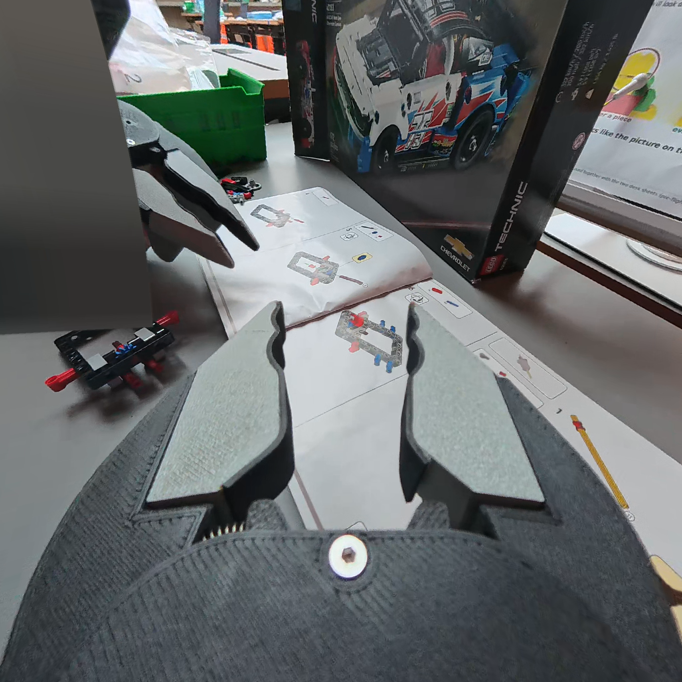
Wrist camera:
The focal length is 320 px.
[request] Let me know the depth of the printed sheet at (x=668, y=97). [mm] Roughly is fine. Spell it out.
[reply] two hundred thirty-eight millimetres
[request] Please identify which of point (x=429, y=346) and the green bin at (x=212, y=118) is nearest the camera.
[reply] point (x=429, y=346)
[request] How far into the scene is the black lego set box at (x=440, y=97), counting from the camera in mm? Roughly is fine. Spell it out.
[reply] two hundred seventy-eight millimetres
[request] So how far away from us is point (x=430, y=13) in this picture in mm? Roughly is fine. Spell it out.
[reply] two hundred sixty-one millimetres
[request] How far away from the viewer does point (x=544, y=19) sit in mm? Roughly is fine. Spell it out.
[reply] one hundred eighty-three millimetres
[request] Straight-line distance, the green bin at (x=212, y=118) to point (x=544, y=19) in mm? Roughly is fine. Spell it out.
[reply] four hundred forty-seven millimetres
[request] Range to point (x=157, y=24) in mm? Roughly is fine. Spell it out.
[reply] five hundred five millimetres
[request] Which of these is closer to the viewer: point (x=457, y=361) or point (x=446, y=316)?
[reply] point (x=457, y=361)
